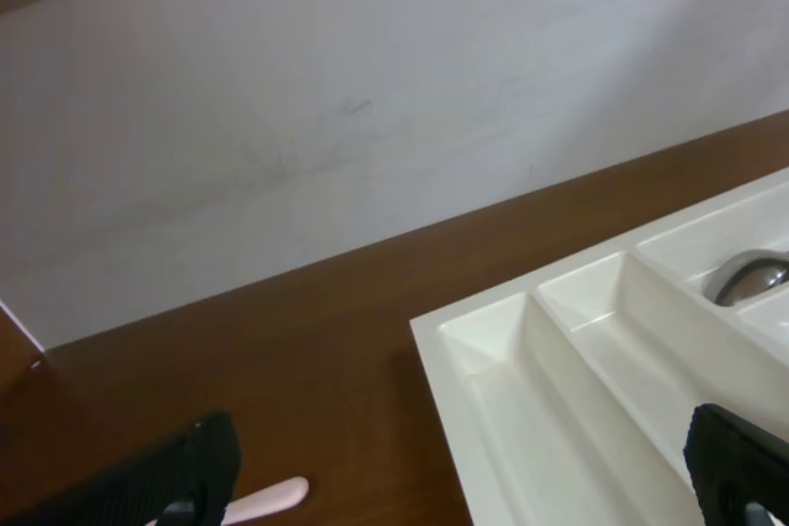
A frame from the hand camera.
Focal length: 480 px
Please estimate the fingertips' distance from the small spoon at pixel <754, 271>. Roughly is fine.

The gap is 34 cm.

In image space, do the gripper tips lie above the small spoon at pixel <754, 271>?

No.

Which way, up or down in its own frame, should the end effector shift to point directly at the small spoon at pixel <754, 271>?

The gripper should go down.

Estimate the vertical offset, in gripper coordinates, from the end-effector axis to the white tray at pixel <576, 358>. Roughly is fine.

Shift 11 cm down.

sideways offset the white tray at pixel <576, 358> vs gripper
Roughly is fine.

7 cm right, more or less.

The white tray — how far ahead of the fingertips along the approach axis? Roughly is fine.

17 cm along the approach axis.

